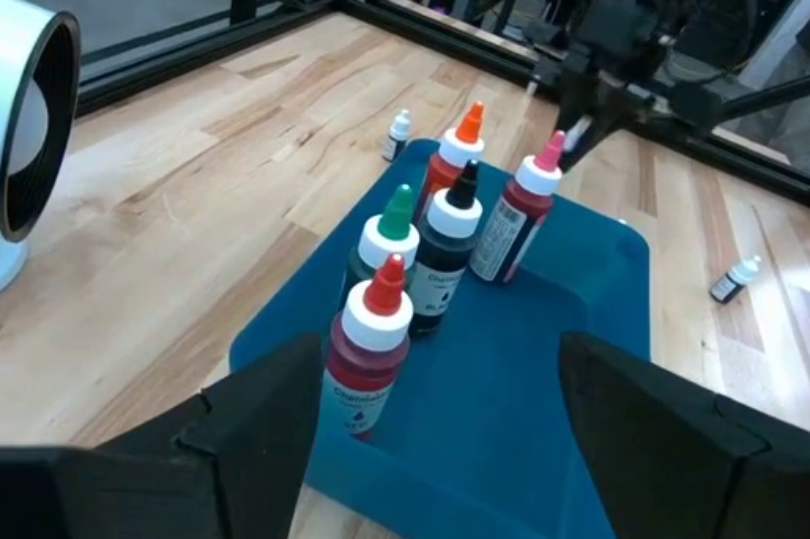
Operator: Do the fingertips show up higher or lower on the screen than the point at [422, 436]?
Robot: higher
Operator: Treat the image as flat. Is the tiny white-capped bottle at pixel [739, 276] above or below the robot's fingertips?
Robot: above
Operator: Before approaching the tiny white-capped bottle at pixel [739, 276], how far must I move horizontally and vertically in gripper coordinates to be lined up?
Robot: right: 287 millimetres / down: 104 millimetres
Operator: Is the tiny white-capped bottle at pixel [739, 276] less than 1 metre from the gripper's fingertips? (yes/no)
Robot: yes
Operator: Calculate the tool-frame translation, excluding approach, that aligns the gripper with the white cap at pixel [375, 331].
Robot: left: 19 millimetres / down: 35 millimetres
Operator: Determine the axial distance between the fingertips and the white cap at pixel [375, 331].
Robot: 78 millimetres
